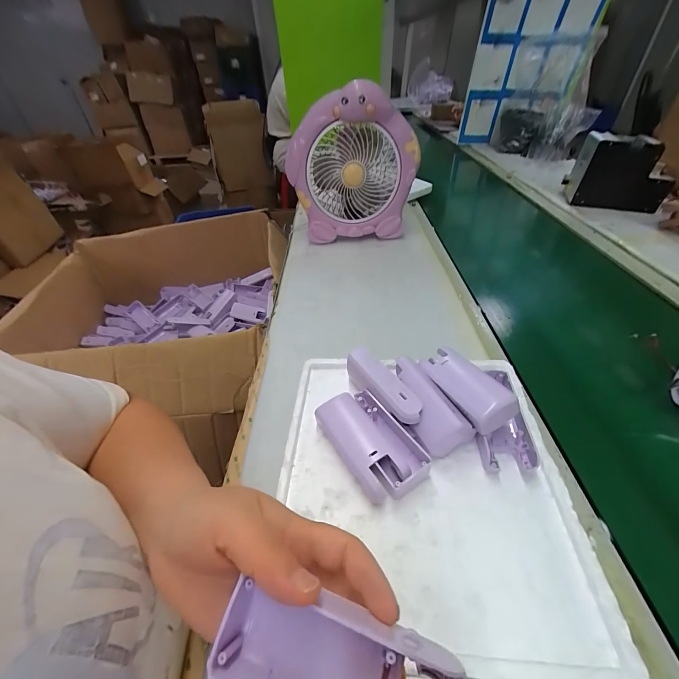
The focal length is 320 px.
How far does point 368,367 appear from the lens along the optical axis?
1.152ft

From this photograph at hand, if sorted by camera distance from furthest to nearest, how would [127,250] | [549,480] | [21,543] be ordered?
[127,250] → [549,480] → [21,543]

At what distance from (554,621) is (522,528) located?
0.058m

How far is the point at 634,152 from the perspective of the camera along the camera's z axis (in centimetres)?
70.8

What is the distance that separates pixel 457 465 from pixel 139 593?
10.24 inches

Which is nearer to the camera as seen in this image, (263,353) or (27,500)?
(27,500)

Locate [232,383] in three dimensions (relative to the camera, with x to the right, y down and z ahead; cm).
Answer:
(-17.6, 7.3, 52.5)

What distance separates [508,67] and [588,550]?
1.618 meters

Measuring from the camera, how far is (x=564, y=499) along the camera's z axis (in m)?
0.271

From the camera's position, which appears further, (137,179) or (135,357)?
(137,179)

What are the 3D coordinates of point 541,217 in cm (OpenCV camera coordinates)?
(84.5, -51.0, 132.6)

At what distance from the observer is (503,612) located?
0.222 meters

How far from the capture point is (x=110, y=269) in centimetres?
93.4

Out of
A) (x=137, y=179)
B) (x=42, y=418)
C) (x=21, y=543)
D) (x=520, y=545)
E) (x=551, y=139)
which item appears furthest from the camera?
(x=137, y=179)

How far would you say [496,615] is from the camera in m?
0.221

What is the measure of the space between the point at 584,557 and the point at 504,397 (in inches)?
4.99

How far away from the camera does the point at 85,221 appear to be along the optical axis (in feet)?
6.908

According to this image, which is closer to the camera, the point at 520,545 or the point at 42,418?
the point at 42,418

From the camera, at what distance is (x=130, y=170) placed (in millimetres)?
1885

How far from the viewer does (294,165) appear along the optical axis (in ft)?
2.210

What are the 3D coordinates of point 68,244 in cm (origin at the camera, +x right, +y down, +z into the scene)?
(-158.2, -55.2, 185.3)

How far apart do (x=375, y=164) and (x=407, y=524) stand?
2.119ft

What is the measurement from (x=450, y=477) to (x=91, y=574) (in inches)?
10.51
